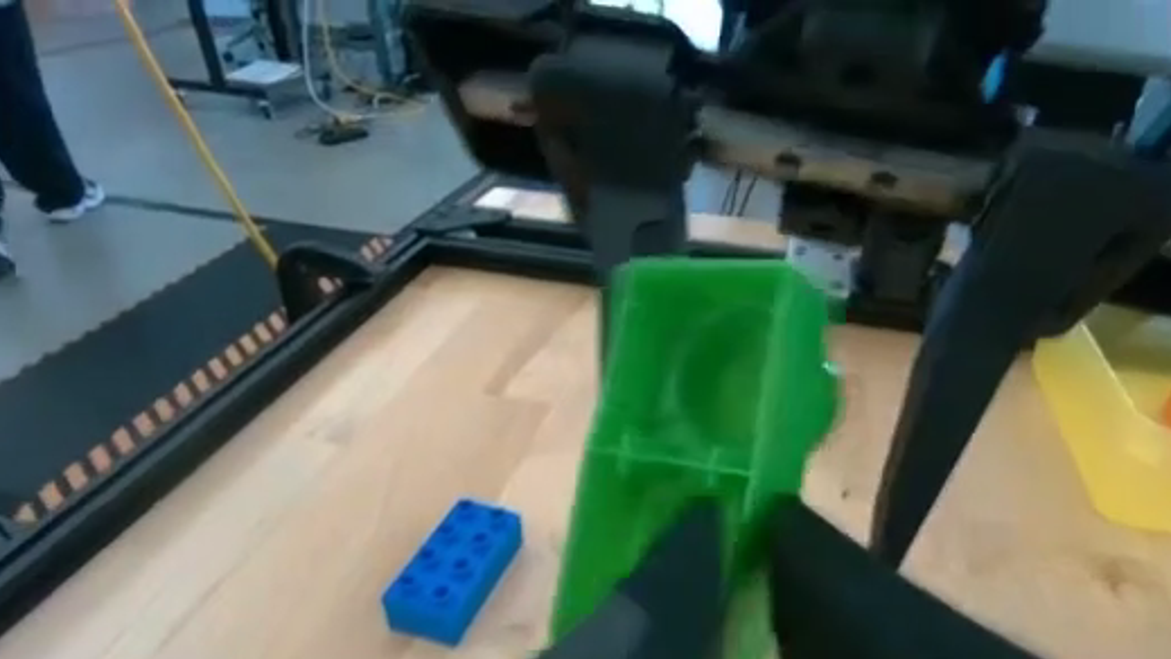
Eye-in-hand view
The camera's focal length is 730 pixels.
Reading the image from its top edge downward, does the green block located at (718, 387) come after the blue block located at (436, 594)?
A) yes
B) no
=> B) no
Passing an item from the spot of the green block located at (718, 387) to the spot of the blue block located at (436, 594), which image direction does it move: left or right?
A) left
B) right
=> A) left
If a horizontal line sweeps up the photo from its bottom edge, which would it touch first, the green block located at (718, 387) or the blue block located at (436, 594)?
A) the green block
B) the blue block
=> B) the blue block
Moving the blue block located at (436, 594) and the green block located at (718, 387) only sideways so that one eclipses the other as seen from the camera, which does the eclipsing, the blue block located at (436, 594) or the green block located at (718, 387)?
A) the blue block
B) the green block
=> B) the green block
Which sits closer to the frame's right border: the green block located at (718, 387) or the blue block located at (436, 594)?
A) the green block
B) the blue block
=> A) the green block
